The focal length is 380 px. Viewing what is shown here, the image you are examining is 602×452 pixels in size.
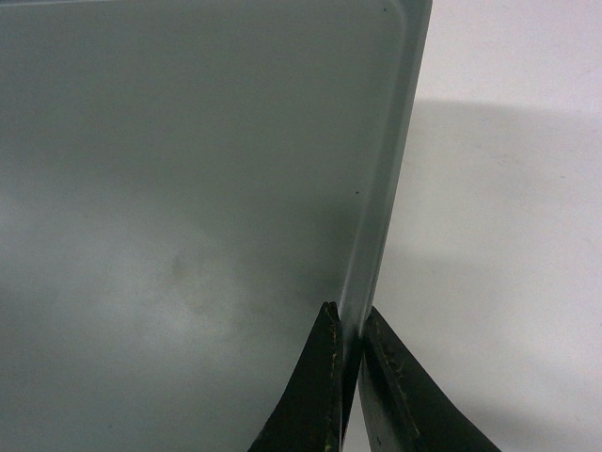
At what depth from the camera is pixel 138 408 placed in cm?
11.2

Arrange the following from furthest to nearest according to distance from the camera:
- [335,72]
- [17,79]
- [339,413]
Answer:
[17,79] → [335,72] → [339,413]

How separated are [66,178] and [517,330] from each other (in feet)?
0.666

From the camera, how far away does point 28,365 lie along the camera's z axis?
126 millimetres

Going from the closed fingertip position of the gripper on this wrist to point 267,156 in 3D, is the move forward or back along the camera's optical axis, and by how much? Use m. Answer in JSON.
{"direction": "forward", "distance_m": 0.028}

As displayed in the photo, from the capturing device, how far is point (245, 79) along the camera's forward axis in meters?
0.143

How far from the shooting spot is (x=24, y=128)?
163 millimetres

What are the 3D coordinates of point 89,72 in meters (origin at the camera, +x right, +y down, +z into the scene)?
(-0.096, -0.071, 0.165)

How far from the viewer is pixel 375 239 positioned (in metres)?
0.113

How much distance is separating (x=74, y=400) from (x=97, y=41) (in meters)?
0.152

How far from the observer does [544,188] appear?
19.5 cm

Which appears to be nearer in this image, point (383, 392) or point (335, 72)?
point (383, 392)

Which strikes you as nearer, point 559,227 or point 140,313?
point 140,313

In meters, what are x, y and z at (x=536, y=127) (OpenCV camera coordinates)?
(0.128, -0.060, 0.210)

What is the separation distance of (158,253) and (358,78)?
0.301 feet

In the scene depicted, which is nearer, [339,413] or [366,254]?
[339,413]

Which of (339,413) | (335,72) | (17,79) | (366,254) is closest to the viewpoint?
(339,413)

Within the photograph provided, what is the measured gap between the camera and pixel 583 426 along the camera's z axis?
5.96 inches

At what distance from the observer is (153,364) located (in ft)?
0.374

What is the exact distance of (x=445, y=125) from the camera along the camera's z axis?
224mm

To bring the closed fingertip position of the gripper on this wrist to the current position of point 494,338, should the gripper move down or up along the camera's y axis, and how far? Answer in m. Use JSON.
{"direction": "down", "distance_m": 0.025}

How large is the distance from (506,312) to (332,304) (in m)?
0.122

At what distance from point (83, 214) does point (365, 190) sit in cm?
10.3

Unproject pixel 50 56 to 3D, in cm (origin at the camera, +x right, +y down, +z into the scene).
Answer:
(-12.2, -8.4, 17.7)

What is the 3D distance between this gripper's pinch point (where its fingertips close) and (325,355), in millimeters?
24

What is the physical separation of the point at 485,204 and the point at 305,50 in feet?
0.407

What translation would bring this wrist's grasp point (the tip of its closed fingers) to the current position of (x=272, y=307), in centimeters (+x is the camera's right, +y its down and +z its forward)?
(-2.0, -0.1, 1.0)
